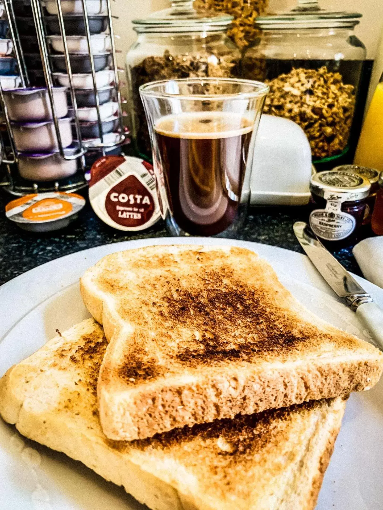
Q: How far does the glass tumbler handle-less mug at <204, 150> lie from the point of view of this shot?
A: 14.9 inches.
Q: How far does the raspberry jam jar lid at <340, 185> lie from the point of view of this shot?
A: 15.4 inches.
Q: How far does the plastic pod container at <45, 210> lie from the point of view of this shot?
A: 16.4 inches.
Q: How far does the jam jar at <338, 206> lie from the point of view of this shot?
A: 15.3 inches.
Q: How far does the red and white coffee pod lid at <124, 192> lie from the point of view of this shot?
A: 17.0 inches.
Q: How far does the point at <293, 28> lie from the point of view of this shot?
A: 18.0 inches.
